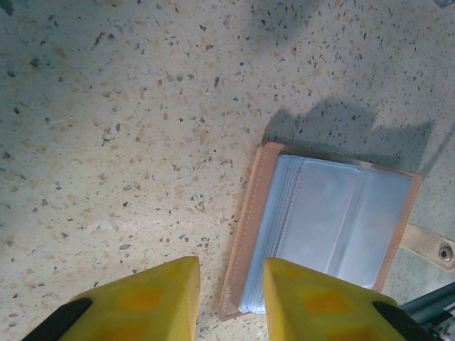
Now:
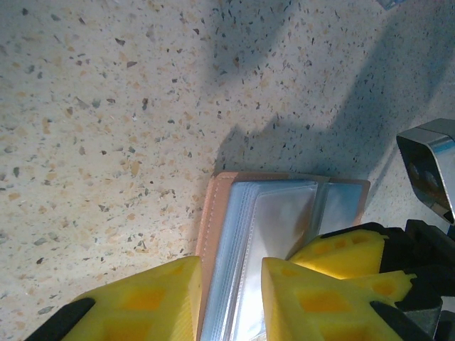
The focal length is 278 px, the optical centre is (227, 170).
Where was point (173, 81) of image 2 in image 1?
[241, 64]
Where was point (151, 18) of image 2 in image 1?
[228, 9]
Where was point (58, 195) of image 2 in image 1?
[144, 151]
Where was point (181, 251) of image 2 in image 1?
[232, 217]
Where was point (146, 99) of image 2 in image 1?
[217, 78]
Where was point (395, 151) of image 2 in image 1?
[441, 153]
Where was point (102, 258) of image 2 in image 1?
[170, 211]
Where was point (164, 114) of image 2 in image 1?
[230, 92]
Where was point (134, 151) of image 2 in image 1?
[203, 121]
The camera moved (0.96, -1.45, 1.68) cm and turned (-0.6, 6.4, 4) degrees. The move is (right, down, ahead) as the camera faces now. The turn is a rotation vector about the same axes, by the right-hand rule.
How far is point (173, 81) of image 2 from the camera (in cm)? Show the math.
Same point in image 1: (241, 64)
Lens distortion: small
With the camera's turn undone = (241, 64) rotated by (0.6, -6.4, -4) degrees = (202, 61)
Parallax in x = 202 - 173 = 29 px
Pixels from centre = 202 - 227 = -25 px
Depth = (focal length * move right - pixels from centre * move ahead) / parallax = (278 * 0.96 - (-25) * 1.68) / 29 = (266.88 - (-42)) / 29 = 308.88 / 29 = 10.7 cm
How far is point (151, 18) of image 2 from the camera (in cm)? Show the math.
Same point in image 1: (228, 9)
Lens distortion: small
With the camera's turn undone = (228, 9) rotated by (0.6, -6.4, -4) degrees = (185, 5)
Parallax in x = 185 - 151 = 34 px
Pixels from centre = 185 - 227 = -42 px
Depth = (focal length * move right - pixels from centre * move ahead) / parallax = (278 * 0.96 - (-42) * 1.68) / 34 = (266.88 - (-70.56)) / 34 = 337.44 / 34 = 9.9 cm
